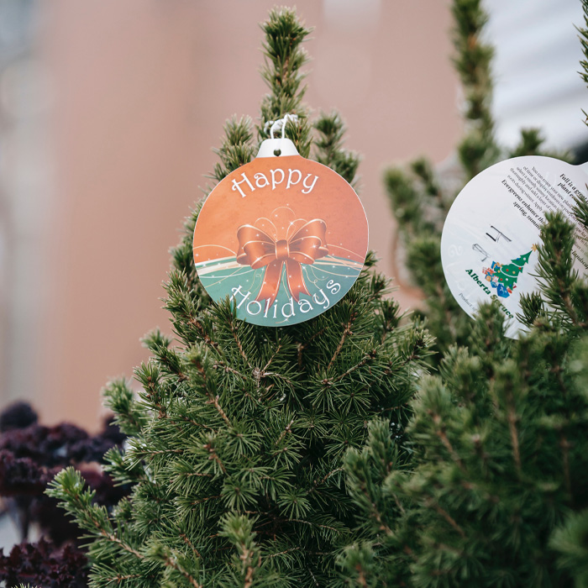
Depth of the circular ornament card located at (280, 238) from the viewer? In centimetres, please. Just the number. 38.7
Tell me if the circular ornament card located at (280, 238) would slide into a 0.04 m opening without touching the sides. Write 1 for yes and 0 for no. 0
